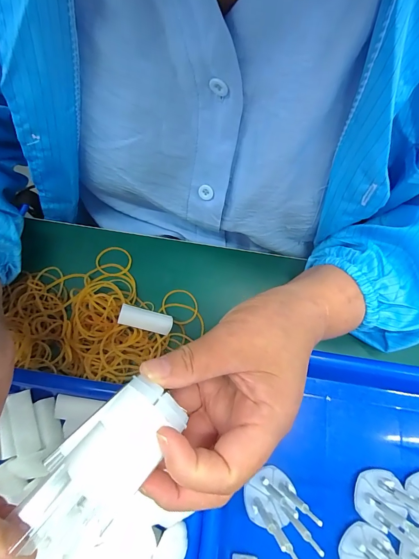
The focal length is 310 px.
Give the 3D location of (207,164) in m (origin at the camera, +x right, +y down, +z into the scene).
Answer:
(-0.001, -0.087, 0.232)

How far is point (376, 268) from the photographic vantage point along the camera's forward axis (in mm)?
230

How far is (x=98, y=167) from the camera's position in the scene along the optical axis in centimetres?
24.8

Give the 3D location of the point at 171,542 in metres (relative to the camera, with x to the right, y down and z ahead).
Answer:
(-0.025, 0.172, 0.211)

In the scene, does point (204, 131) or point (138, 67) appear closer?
point (138, 67)

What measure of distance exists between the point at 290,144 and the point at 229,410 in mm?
167

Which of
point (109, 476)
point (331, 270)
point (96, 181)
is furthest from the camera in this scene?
point (96, 181)

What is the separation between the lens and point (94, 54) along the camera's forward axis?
0.598 feet

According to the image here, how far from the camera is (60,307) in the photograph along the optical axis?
278 millimetres

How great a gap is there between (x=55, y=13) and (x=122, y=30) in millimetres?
35

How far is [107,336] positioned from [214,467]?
14.5cm

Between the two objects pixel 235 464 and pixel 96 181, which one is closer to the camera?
pixel 235 464

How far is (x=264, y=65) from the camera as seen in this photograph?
6.72 inches

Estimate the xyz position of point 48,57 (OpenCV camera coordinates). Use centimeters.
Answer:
(-9.2, -12.6, 16.8)

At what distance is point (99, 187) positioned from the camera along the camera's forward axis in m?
0.275

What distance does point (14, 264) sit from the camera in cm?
25.9

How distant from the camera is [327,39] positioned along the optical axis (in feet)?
0.499

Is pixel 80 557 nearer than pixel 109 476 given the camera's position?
No

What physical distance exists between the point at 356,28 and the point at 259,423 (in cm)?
19.5

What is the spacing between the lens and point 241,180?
0.226 m

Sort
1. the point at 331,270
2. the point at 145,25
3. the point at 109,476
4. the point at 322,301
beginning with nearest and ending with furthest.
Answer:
1. the point at 109,476
2. the point at 145,25
3. the point at 322,301
4. the point at 331,270

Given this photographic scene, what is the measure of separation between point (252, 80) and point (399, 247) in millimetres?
165

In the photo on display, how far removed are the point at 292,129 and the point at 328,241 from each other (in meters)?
0.113
